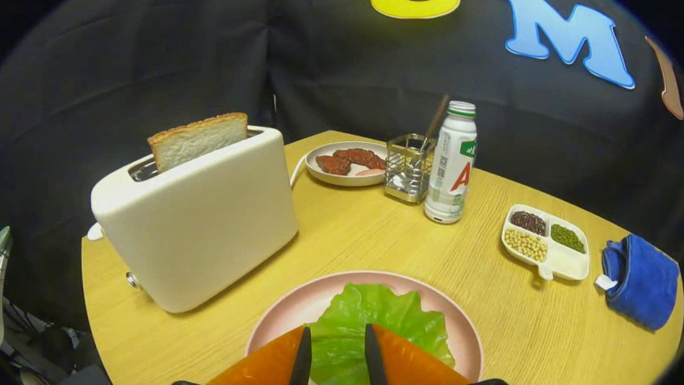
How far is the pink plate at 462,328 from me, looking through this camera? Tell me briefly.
Roughly 19.7 cm from the viewpoint.
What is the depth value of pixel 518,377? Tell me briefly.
The camera is 15.0 cm from pixel 518,377.
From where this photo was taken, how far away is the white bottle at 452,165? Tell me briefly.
Depth: 35.1 cm.
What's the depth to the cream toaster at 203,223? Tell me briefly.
Approximately 23.3 cm.
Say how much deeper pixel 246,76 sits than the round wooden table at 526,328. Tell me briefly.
About 73.9 cm further away.
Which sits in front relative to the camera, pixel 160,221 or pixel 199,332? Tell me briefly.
Pixel 160,221 is nearer.
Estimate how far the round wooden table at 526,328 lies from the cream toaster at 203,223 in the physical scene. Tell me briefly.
Around 37.2 cm.
